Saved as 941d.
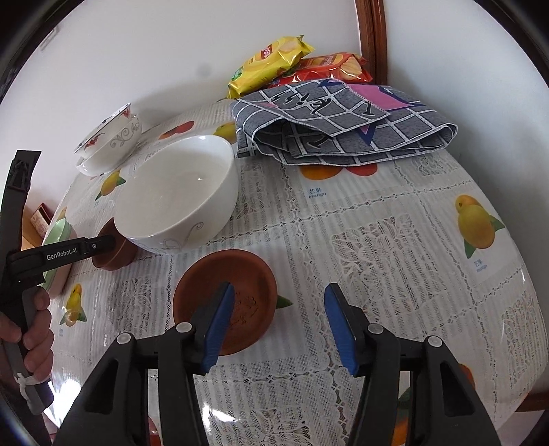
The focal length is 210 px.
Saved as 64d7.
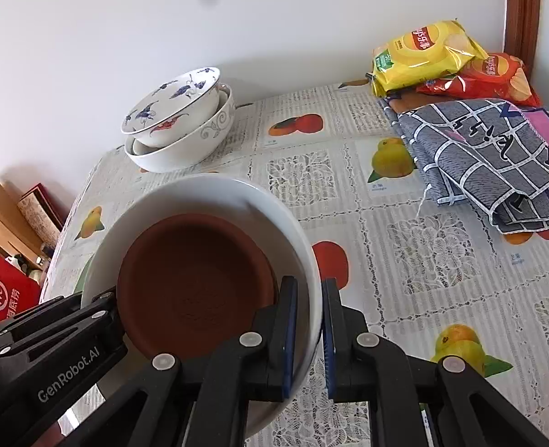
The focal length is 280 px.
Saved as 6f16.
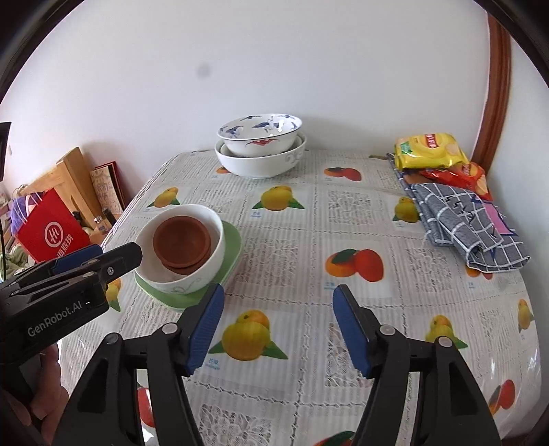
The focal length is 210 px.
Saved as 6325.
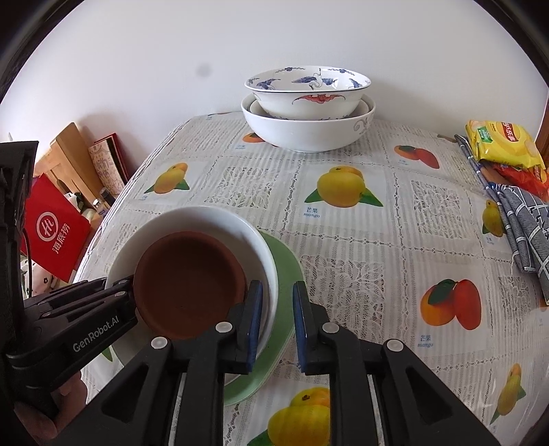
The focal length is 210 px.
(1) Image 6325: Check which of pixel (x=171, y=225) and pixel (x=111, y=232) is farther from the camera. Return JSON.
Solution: {"answer": "pixel (x=111, y=232)"}
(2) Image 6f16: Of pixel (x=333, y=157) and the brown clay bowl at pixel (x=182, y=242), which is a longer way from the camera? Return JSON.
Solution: {"answer": "pixel (x=333, y=157)"}
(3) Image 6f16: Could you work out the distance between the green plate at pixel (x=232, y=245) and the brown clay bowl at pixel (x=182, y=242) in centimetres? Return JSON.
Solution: {"answer_cm": 6.4}
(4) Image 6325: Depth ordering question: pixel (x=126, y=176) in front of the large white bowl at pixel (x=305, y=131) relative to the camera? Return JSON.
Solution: {"answer": false}
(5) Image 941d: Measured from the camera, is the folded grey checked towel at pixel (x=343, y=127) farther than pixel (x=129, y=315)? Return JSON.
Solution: {"answer": true}
